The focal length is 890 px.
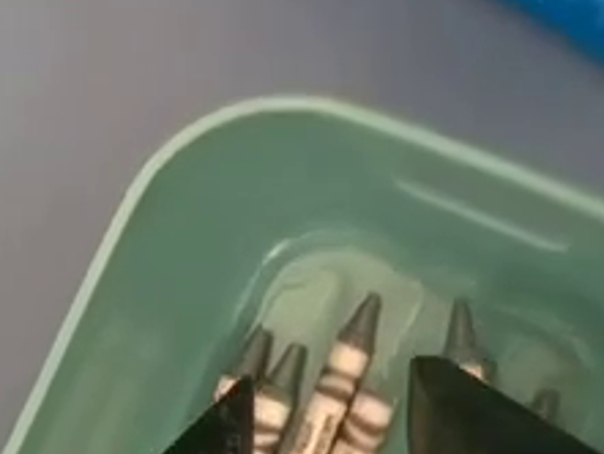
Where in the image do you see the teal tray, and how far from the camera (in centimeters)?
(168, 252), 16.0 centimeters

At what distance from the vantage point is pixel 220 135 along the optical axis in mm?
147

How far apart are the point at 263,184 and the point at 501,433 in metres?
0.091

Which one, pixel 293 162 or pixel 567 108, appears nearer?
pixel 293 162

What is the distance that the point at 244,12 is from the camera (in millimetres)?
213

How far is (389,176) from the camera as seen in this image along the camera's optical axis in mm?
157

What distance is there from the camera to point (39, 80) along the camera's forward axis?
21.7 centimetres

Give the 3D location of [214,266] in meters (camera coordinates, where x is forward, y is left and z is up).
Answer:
(0.179, 0.018, -0.008)

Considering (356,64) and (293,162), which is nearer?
(293,162)

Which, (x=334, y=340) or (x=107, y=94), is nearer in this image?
(x=334, y=340)

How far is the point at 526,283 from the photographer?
0.174 m

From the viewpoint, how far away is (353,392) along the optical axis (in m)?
0.186

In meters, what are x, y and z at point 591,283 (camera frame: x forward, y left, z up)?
(0.159, -0.050, -0.010)

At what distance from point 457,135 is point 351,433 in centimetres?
7.0

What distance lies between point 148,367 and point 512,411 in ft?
0.327

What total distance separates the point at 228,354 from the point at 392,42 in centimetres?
8.1

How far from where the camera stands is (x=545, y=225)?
148 mm

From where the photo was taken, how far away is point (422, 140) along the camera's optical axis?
0.141 meters
